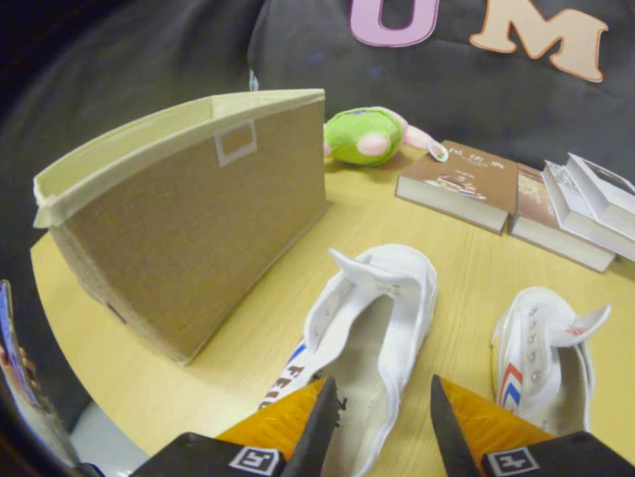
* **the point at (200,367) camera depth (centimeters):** 20.3
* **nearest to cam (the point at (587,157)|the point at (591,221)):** point at (591,221)
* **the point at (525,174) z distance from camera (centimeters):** 44.0
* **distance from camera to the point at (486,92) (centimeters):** 57.7
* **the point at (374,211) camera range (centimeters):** 38.0
